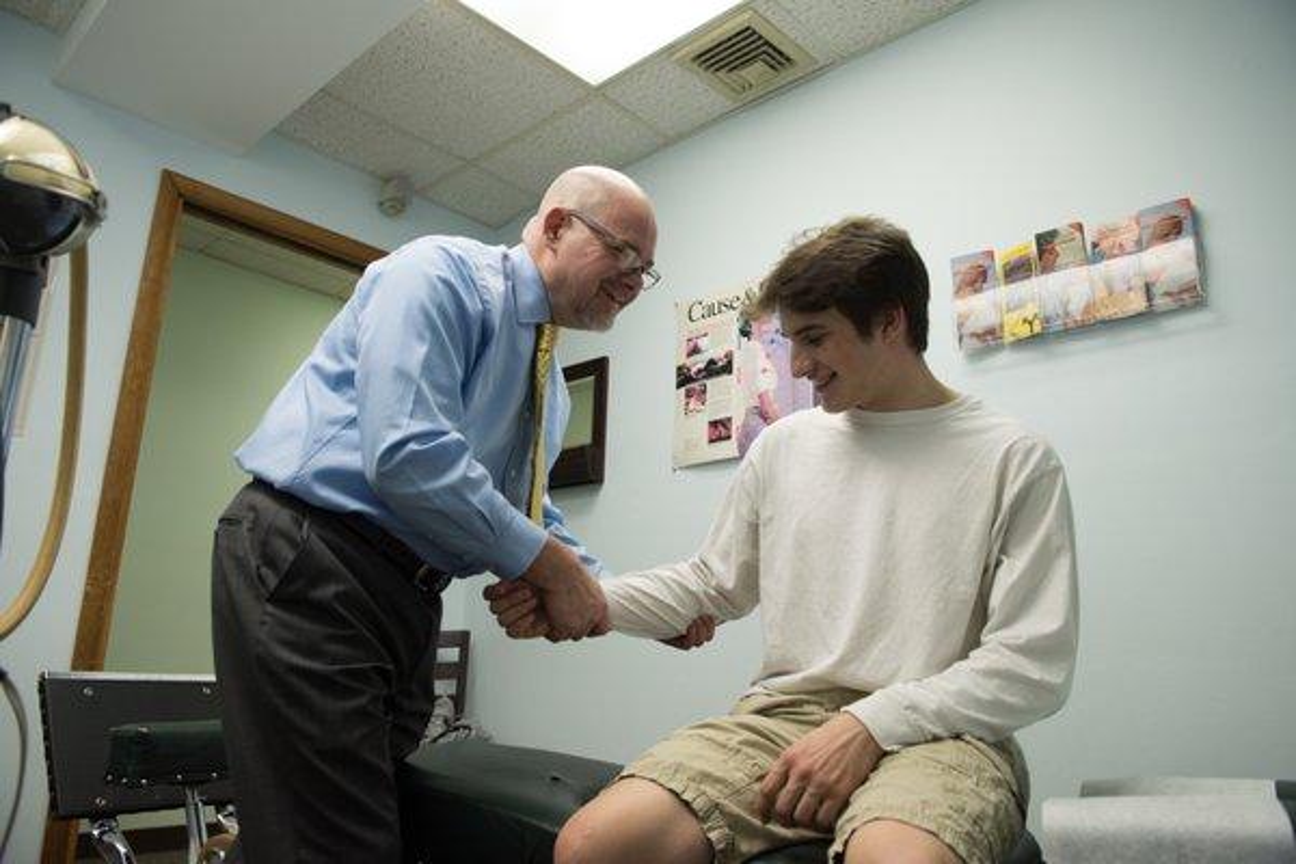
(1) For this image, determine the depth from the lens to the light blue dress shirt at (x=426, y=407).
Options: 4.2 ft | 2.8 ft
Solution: 4.2 ft
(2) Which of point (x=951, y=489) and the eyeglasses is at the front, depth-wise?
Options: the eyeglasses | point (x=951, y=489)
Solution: point (x=951, y=489)
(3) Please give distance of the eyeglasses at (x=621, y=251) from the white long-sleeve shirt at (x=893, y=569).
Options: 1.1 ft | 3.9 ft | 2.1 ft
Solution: 2.1 ft
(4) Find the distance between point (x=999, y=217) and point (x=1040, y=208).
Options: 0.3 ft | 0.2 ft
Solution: 0.3 ft
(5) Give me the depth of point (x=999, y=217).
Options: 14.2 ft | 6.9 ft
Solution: 6.9 ft
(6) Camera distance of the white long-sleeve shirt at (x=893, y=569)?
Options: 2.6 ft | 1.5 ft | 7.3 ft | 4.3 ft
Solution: 4.3 ft
